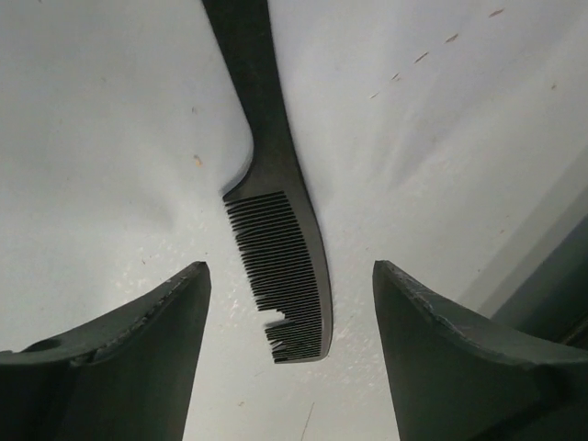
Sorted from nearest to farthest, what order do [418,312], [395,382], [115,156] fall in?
1. [418,312]
2. [395,382]
3. [115,156]

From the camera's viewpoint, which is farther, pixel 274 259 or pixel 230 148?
pixel 274 259

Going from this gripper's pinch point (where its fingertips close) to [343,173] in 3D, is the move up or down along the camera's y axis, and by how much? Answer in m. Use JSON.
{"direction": "up", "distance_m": 0.038}

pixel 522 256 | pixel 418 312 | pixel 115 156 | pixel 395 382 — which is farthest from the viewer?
pixel 522 256

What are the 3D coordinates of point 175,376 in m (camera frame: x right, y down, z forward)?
(-0.033, 0.044, 0.111)

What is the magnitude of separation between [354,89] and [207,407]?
0.20m

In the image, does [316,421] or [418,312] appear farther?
[316,421]

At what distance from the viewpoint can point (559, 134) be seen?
0.518 ft

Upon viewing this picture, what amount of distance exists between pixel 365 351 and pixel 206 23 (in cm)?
18.2

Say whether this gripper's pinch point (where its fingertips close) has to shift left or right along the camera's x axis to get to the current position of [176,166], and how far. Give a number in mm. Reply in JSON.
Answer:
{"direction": "left", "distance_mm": 42}

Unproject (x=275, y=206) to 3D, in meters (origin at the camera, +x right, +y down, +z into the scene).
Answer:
(-0.008, -0.006, 0.161)

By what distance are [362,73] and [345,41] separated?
1.2 centimetres

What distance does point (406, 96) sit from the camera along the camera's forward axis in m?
0.14

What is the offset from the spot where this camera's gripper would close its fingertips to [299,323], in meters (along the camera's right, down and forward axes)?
(0.004, 0.034, 0.054)

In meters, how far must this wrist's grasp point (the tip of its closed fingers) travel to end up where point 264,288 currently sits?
0.04

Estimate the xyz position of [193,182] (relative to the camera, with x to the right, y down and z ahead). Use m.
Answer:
(-0.038, -0.015, 0.151)

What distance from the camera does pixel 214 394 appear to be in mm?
230

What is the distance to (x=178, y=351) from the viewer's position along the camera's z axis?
11.3 centimetres

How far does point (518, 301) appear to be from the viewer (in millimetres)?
214

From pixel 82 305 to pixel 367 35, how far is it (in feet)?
0.54

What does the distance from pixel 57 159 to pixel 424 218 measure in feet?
0.48

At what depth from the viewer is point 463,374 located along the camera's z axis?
0.240 feet

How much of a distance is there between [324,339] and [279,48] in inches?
5.78

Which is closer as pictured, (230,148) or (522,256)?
(230,148)

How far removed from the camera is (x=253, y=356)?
21.4cm

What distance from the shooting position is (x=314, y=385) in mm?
236

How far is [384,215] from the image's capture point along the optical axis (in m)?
0.17
